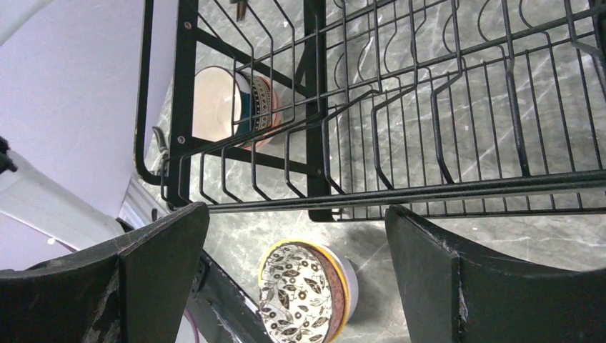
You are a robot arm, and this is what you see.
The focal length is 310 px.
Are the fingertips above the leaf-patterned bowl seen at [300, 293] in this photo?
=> yes
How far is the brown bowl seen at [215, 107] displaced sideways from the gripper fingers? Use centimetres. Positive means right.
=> -12.1
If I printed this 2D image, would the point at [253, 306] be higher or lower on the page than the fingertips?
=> lower
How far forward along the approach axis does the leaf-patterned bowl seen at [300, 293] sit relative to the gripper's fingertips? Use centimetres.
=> 5.0
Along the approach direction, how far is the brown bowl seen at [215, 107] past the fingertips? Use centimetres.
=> 25.2
